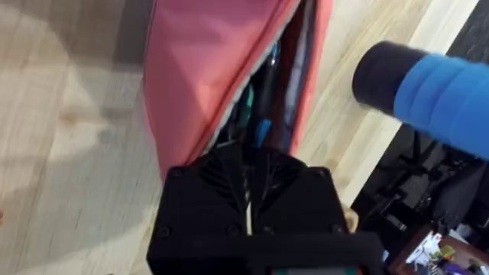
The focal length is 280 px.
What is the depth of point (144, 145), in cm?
23.8
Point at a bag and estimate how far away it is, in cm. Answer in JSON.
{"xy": [215, 37], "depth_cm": 14.6}
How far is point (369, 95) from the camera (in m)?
0.304
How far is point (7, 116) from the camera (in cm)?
18.4
